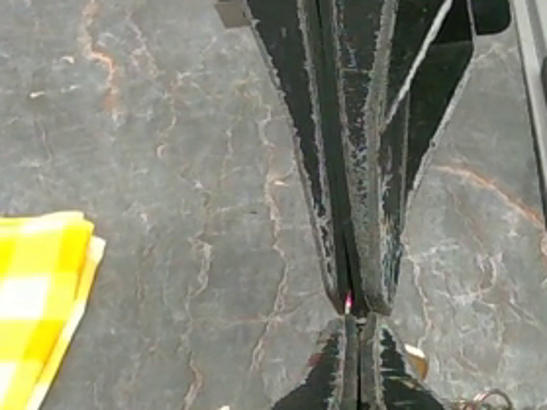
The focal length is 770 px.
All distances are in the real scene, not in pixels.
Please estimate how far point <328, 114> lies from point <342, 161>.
1.0 centimeters
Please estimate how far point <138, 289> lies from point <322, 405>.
29.5 centimeters
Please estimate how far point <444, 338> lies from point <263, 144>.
18.0 centimeters
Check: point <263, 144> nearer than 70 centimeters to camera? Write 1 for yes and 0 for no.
1
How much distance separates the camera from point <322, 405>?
9.9 centimeters
